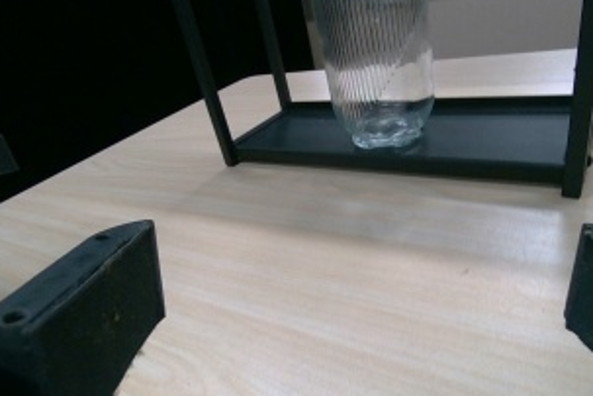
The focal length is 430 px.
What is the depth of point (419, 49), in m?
0.289
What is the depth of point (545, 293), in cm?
19.6
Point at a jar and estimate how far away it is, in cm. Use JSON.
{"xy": [372, 59], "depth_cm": 28.5}
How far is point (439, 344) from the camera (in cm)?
18.5
